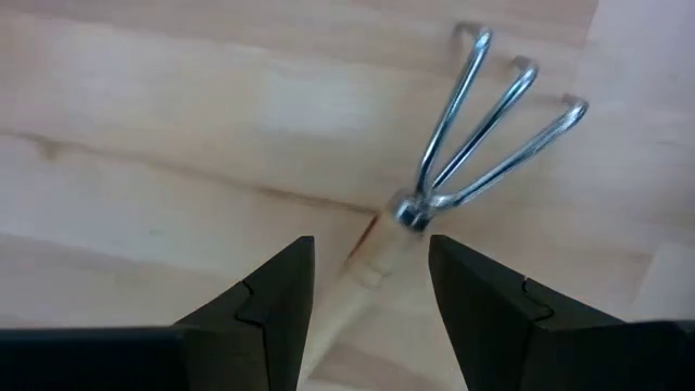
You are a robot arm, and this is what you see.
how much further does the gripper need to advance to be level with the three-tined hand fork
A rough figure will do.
2 cm in the pointing direction.
